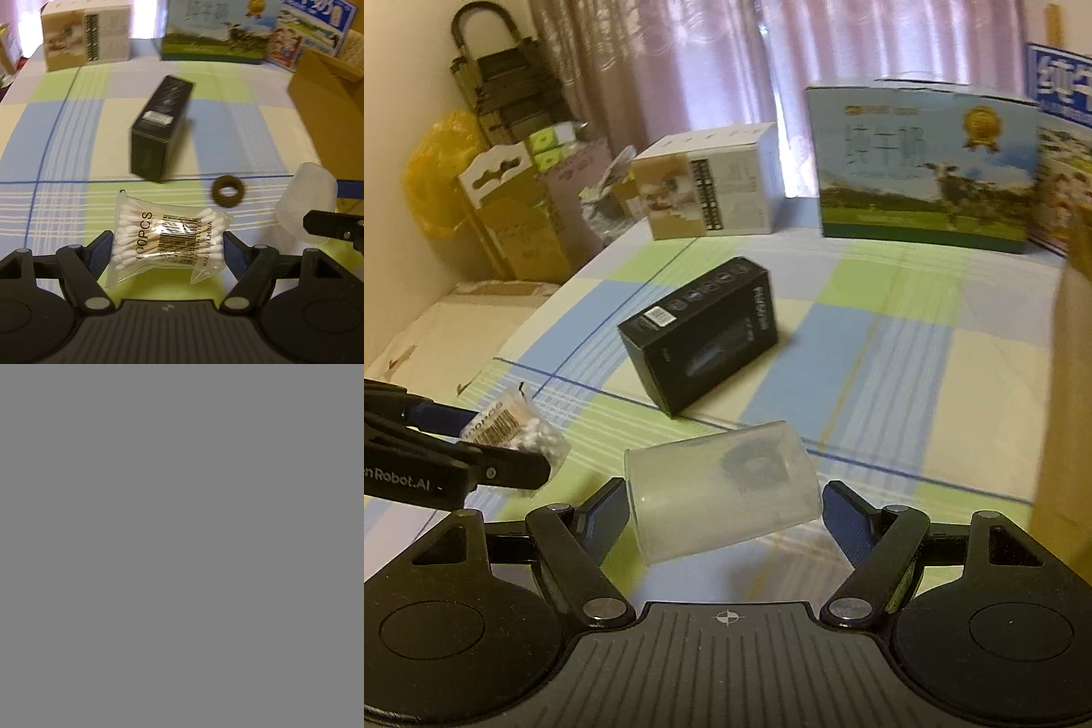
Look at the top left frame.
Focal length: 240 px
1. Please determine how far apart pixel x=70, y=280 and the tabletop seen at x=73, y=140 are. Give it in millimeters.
295 millimeters
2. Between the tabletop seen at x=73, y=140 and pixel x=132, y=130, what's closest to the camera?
pixel x=132, y=130
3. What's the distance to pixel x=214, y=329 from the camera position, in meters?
0.050 meters
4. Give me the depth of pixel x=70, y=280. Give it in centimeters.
6.8 centimeters
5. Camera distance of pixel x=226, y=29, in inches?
17.7 inches
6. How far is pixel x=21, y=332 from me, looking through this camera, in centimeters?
4.0 centimeters
